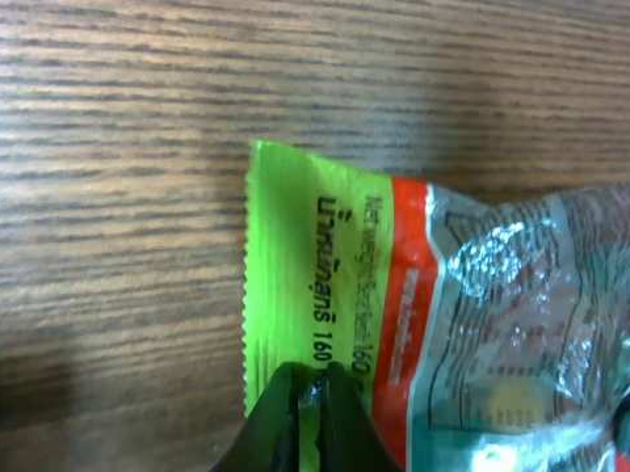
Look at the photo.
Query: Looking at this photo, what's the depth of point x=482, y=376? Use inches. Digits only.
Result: 4.1
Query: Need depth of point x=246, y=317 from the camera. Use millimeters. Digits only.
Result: 93
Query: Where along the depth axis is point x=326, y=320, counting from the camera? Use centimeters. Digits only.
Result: 9.3
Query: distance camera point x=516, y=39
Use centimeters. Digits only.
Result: 10.9
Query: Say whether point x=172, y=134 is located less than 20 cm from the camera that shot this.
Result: yes
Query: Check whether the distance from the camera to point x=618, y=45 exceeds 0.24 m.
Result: no
